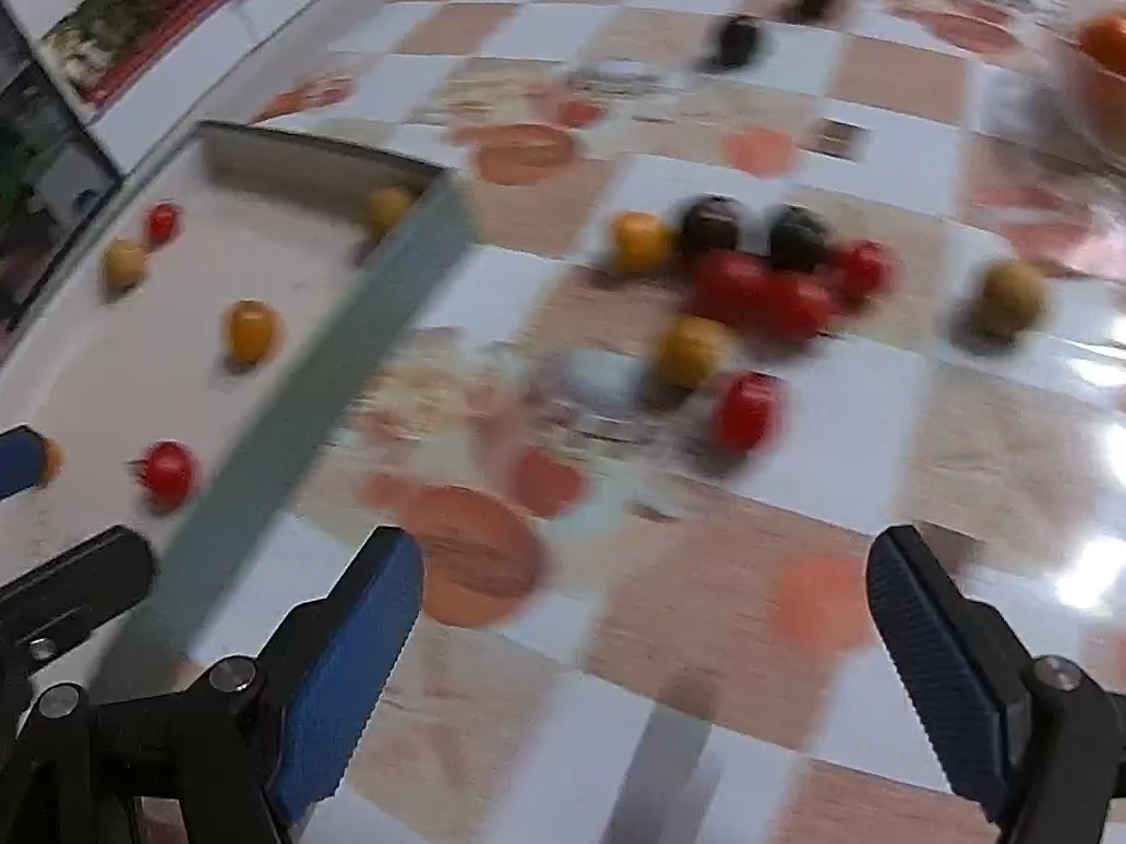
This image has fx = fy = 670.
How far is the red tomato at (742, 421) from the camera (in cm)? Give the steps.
Real span ≈ 2.4 cm
Endpoints: (728, 451), (766, 375)
Span in the image = √((766 − 728)² + (451 − 375)²) = 85 px
Depth = focal length × real span ÷ span in the image = 670 × 2.4 ÷ 85 = 18.9 cm
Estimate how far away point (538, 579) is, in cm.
18.1
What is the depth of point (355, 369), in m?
0.215
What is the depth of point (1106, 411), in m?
0.179
